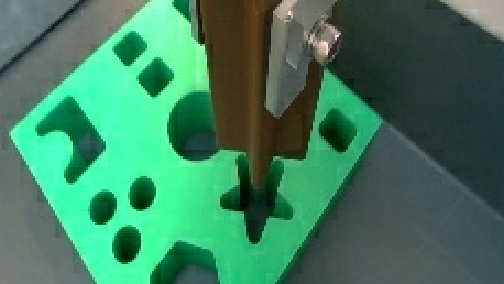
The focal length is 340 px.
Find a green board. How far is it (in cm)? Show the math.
Position in the image: (115, 153)
Opposite edges: (48, 95), (288, 268)
Apparent size = sqrt((288 - 48)^2 + (268 - 95)^2) = 296 px
Physical size: about 23.9 cm
Distance from the camera = focal length * physical size / apparent size = 340 * 23.9 / 296 = 27.5 cm
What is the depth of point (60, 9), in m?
0.414
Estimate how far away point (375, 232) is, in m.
0.304
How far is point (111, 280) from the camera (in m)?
0.247
